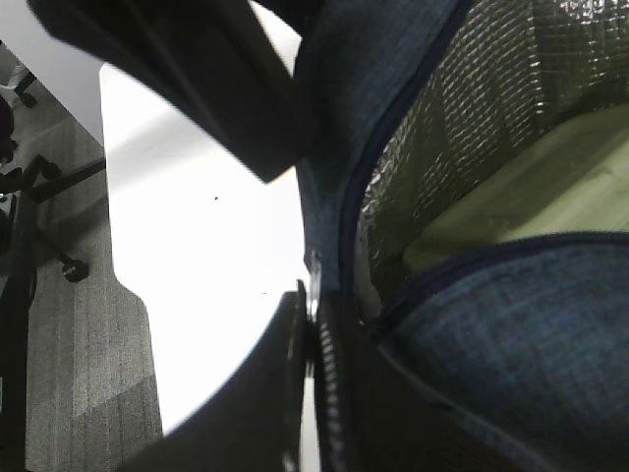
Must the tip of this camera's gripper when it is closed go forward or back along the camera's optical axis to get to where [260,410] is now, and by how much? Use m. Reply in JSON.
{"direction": "back", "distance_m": 0.051}

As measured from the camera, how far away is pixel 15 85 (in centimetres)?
298.3

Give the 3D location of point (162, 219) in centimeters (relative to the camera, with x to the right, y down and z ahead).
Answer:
(-13.5, 0.1, 42.5)

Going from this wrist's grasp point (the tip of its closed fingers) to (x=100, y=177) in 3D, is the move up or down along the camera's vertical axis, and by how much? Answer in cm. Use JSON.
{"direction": "up", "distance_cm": 19.8}

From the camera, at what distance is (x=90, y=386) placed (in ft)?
4.549

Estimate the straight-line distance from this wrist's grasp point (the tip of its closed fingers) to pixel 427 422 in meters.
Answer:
0.057

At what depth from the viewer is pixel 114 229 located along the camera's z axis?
44.1 centimetres

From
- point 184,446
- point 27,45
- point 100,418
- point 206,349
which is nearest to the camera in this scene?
point 184,446

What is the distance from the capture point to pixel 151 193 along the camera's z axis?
0.455 m

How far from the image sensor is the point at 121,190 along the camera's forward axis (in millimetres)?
476

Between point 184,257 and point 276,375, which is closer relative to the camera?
point 276,375

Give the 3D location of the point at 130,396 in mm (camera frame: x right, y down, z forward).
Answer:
(-505, 484, 1318)

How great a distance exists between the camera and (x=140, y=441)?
122.6 cm

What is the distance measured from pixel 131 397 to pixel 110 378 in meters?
0.112

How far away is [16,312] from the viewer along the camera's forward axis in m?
0.412

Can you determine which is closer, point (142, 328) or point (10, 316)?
point (10, 316)

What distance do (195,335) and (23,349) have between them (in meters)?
0.194

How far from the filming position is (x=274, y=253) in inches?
13.93

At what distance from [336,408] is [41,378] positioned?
1705 millimetres

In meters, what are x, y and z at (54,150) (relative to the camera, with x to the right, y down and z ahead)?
(-1.295, -0.332, 2.403)

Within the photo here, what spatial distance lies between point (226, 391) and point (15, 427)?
44.1 cm

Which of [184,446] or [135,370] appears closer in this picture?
[184,446]

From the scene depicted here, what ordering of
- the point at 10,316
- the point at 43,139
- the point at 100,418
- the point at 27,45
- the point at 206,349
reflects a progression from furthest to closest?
the point at 43,139 → the point at 100,418 → the point at 27,45 → the point at 10,316 → the point at 206,349

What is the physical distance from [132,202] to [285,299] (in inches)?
15.31

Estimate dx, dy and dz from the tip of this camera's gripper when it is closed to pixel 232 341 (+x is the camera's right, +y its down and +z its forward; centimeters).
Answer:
(-5.4, 5.6, 19.8)

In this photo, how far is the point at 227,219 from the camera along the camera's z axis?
39.4cm

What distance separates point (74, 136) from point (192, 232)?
2.340 metres
